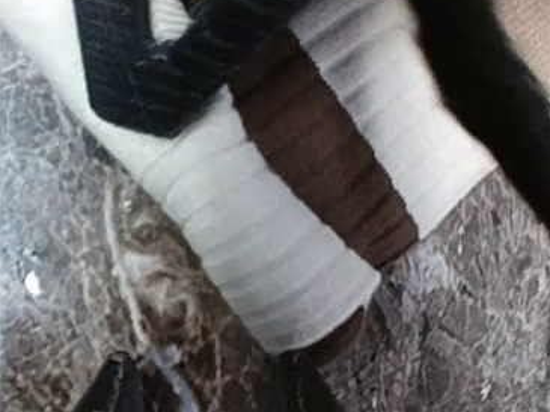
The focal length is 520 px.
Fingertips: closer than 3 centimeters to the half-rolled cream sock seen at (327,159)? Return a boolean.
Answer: False
